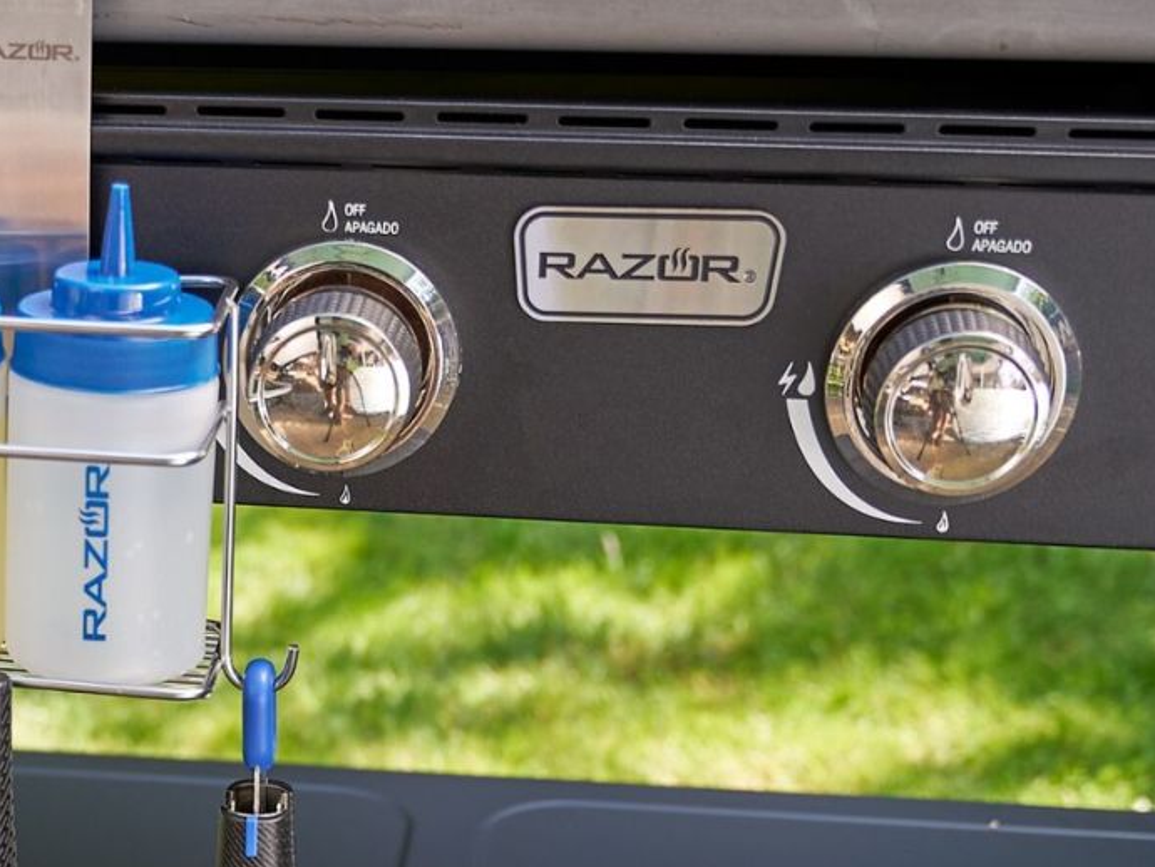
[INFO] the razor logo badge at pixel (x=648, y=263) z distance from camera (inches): 45.3
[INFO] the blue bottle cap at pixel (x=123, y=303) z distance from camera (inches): 42.7
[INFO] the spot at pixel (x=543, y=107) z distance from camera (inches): 45.0
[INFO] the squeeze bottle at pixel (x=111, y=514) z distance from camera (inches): 43.8
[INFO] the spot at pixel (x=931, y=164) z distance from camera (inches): 44.5
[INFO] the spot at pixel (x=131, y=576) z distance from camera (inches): 44.2
